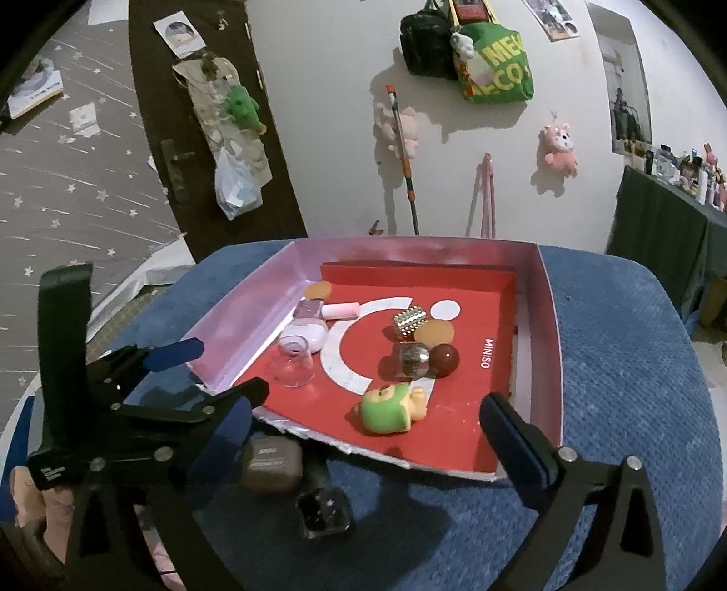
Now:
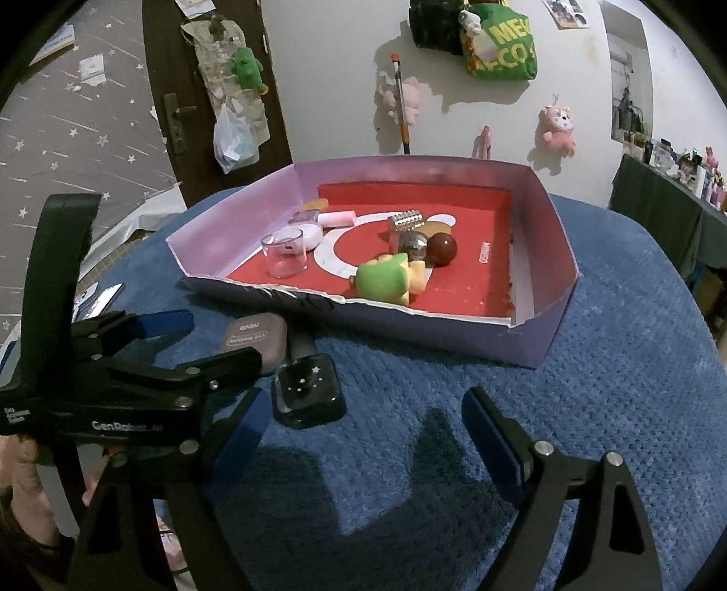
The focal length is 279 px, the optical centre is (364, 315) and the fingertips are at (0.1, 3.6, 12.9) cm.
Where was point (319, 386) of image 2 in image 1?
[334, 517]
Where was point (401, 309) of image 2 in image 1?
[399, 464]
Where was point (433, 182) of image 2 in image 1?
[436, 263]
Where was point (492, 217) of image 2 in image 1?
[497, 300]
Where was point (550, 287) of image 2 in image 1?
[546, 411]
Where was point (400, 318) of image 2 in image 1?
[398, 467]
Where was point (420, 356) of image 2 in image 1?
[420, 479]
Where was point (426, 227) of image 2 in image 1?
[429, 328]
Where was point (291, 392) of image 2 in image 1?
[310, 522]
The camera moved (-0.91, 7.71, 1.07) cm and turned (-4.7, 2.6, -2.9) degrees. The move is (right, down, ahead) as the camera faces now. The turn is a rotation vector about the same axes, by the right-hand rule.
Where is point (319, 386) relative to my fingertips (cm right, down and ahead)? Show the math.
Same point in image 1: (334, 517)
Lens distortion: too large to triangulate
Estimated depth ≈ 13.8 cm
Right of the camera = (x − centre x) × depth ÷ focal length = (319 − 364) × 13.8 ÷ 279 = -2.2 cm
Down from the camera = (y − centre y) × depth ÷ focal length = (386 − 315) × 13.8 ÷ 279 = 3.5 cm
Offset = (right, down, depth) − fingertips = (-2.2, 3.5, 13.8) − (0.1, 3.6, 12.9) = (-2.3, -0.1, 0.9) cm
Would the fingertips close on that exact spot? maybe
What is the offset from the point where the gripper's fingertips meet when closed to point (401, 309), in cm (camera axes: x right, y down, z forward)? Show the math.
Same point in image 1: (399, 464)
Lens distortion: too large to triangulate
Estimated depth ≈ 14.0 cm
Right of the camera = (x − centre x) × depth ÷ focal length = (401 − 364) × 14.0 ÷ 279 = 1.9 cm
Down from the camera = (y − centre y) × depth ÷ focal length = (309 − 315) × 14.0 ÷ 279 = -0.3 cm
Offset = (right, down, depth) − fingertips = (1.9, -0.3, 14.0) − (0.1, 3.6, 12.9) = (1.8, -3.9, 1.1) cm
Would the fingertips close on that exact spot? no
